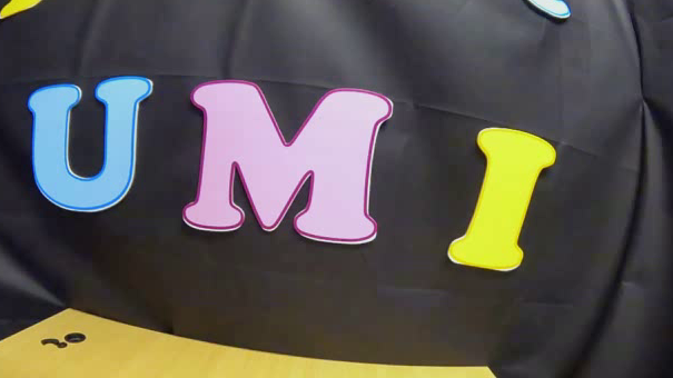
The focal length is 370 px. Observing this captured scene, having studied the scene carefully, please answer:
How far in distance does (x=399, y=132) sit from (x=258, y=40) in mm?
325

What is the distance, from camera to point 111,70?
0.61 meters

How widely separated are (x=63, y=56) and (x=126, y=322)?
0.75 meters

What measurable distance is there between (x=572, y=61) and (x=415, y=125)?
44.1 cm

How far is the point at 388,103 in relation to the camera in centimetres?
62.6

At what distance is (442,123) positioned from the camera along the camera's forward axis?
2.076 ft

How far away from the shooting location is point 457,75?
62.9cm

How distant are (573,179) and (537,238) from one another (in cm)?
16.3

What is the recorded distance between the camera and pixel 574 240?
0.64 metres

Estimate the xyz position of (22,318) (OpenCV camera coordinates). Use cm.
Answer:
(-87.5, 37.2, 64.7)

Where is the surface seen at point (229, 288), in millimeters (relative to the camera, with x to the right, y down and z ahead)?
(-214, 224, 668)

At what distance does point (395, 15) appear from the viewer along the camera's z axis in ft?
2.04

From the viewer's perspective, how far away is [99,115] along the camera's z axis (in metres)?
0.62

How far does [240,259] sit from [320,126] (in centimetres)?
32.1

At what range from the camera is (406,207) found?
2.107 ft

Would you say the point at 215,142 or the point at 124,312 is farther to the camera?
the point at 124,312

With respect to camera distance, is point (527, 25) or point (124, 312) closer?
point (527, 25)

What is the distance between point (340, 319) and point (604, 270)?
0.62m

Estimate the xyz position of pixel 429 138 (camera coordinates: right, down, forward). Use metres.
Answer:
(0.170, -0.108, 0.634)

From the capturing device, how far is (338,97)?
62.3 centimetres

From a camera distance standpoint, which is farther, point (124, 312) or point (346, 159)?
point (124, 312)
